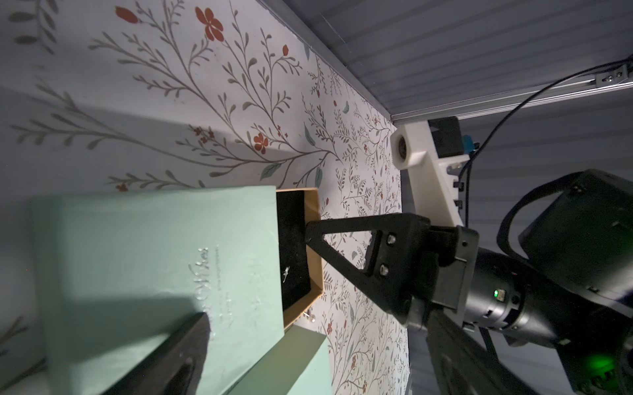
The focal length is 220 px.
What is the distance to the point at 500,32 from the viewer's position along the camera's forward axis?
31.5cm

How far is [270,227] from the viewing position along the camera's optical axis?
0.135 meters

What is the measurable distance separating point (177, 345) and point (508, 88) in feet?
2.373

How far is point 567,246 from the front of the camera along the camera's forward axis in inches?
5.10

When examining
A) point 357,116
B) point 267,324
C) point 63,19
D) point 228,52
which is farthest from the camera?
point 357,116

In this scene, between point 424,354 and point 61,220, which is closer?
point 61,220

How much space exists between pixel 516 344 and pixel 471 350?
6.41 inches

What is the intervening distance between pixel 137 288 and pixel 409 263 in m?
0.140

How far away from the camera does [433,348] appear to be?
0.089 meters

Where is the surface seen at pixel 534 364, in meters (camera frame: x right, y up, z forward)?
(0.558, -0.400, 0.562)

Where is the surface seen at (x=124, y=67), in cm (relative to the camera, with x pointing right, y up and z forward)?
(-9.0, 5.7, 10.4)

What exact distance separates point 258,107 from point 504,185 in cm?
66.7

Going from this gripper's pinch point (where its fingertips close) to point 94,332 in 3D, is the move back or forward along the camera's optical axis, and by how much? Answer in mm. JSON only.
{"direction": "back", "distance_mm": 27}

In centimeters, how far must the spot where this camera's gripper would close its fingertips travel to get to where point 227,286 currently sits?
4.6

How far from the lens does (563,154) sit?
1.691ft

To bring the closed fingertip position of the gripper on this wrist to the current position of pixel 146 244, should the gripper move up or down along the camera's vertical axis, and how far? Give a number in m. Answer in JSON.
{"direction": "up", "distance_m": 0.035}

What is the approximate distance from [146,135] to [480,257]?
0.217 metres

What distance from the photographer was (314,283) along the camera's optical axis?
7.59 inches

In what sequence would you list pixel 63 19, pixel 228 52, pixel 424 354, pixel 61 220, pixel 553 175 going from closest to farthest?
pixel 61 220, pixel 63 19, pixel 228 52, pixel 553 175, pixel 424 354

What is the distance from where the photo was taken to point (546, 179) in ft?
1.745

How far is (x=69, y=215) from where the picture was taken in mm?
64

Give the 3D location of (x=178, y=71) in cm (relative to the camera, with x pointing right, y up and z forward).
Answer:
(-7.8, 6.7, 12.5)

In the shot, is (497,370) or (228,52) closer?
(497,370)

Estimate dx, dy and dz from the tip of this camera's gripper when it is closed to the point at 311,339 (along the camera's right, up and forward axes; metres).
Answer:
(-0.004, -0.062, 0.092)

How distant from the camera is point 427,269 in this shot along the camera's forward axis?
5.46 inches

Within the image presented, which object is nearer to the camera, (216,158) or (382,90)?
(216,158)

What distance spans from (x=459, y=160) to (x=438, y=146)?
0.019m
